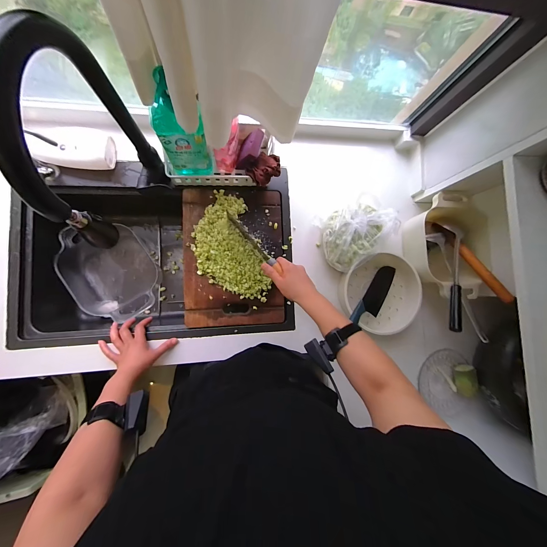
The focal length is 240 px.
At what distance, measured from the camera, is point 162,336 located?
1.992 feet

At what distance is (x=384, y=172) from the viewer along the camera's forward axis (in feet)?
2.615

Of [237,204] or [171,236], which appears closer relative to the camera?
[237,204]

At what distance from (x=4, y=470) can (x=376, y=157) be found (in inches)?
53.38

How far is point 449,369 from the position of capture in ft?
2.434

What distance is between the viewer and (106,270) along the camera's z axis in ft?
2.507

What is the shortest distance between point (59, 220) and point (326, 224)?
548mm

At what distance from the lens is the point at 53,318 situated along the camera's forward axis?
0.735 metres

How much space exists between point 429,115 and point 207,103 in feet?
2.004

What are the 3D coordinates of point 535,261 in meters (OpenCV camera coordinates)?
(0.507, -0.023, 0.464)

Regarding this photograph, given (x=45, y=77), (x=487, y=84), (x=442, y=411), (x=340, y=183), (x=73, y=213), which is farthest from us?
(x=340, y=183)

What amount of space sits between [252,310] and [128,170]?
0.502 m

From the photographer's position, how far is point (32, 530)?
26.9cm

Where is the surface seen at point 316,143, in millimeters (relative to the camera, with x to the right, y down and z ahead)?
(151, -456, 838)

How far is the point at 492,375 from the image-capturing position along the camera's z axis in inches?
26.50

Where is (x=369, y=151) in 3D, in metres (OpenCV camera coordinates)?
(0.317, -0.403, 0.792)

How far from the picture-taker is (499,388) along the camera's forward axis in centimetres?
65.4

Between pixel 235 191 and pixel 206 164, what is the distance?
101 mm

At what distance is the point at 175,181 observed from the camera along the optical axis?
63.0 centimetres

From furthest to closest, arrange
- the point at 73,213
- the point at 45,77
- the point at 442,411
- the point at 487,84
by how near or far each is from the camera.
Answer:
1. the point at 442,411
2. the point at 45,77
3. the point at 487,84
4. the point at 73,213

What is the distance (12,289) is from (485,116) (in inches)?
45.67

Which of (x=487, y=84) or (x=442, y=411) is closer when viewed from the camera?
(x=487, y=84)
